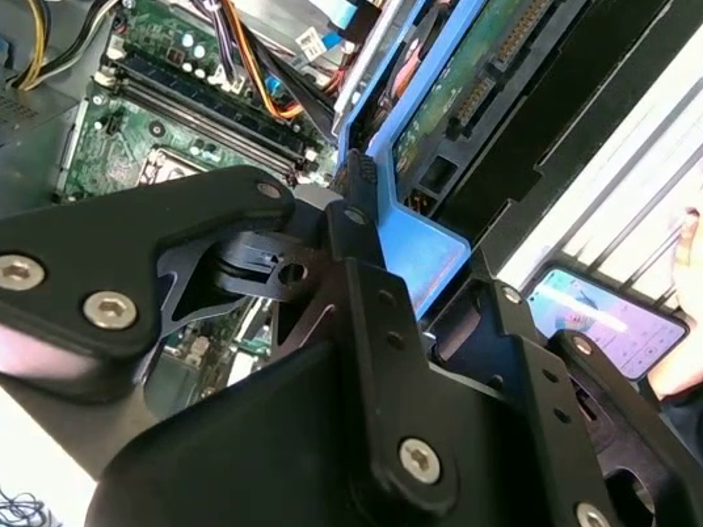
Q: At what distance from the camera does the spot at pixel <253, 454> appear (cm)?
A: 6.3
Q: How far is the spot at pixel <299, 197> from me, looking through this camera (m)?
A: 0.122
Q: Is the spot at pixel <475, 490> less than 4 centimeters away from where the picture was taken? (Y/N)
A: N
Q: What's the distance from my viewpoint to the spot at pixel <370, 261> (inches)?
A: 4.1
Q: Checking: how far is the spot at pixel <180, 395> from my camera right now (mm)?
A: 417
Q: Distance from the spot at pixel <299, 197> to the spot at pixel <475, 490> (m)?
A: 0.074
